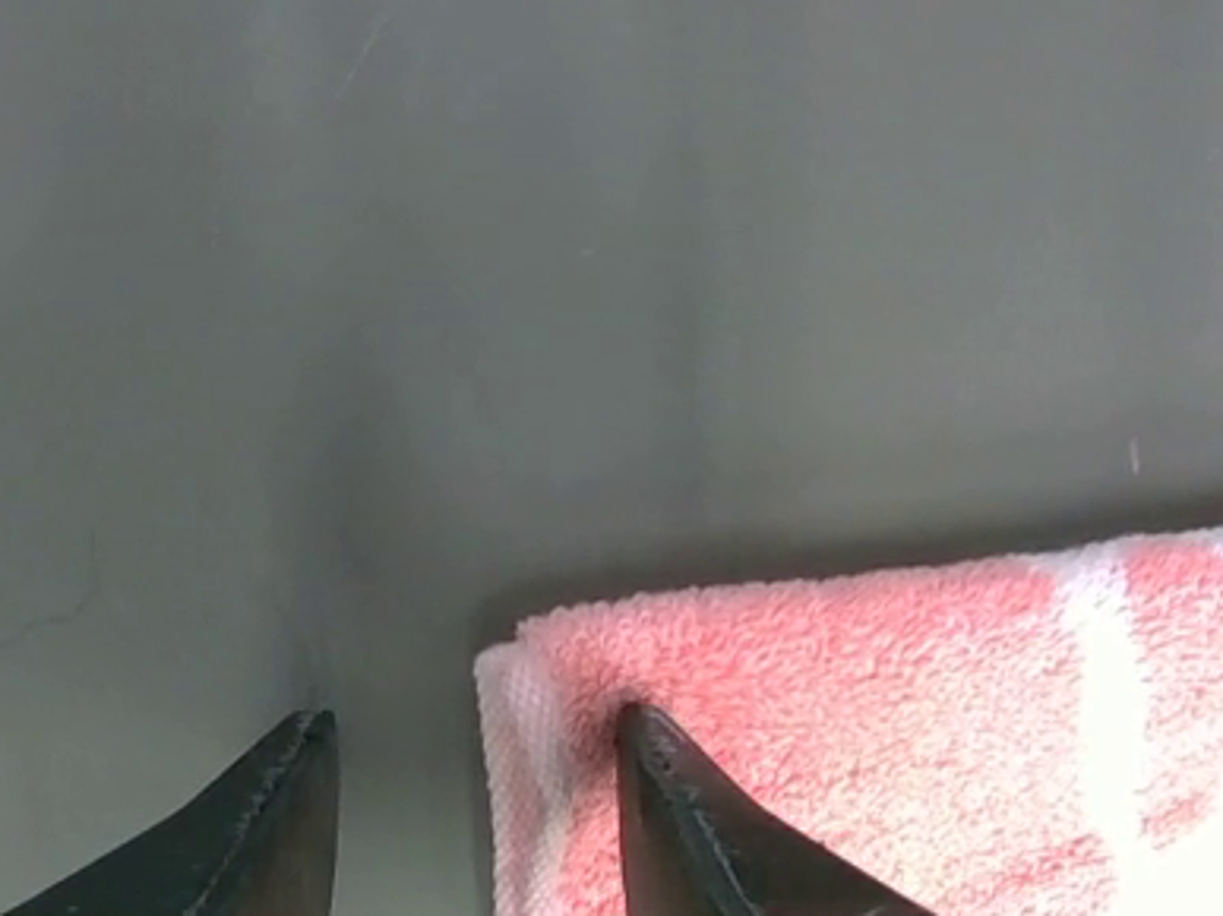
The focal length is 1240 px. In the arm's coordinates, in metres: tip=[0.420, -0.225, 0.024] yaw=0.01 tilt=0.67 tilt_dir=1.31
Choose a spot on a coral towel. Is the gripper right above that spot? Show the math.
Coral towel: at (1155, 759)
Where the gripper would land: (464, 723)
Offset right in the picture ≈ 0.092 m
Offset up in the picture ≈ -0.009 m
Picture right, in the arm's axes = (cos(yaw), sin(yaw)) = (cos(0.01), sin(0.01)) = (1.000, 0.010)
Picture up, in the arm's axes = (-sin(yaw), cos(yaw)) = (-0.010, 1.000)
Move = offset right * picture right + offset up * picture up = 0.092 * (1.000, 0.010) + (-0.009) * (-0.010, 1.000) = (0.092, -0.008) m
Goal = tip + move = (0.420, -0.225) + (0.092, -0.008) = (0.512, -0.233) m
Length of the move = sqrt(0.092^2 + (-0.008)^2) = 0.092 m
Lined up (within 0.02 m)? 0.092 >= 0.02, so no
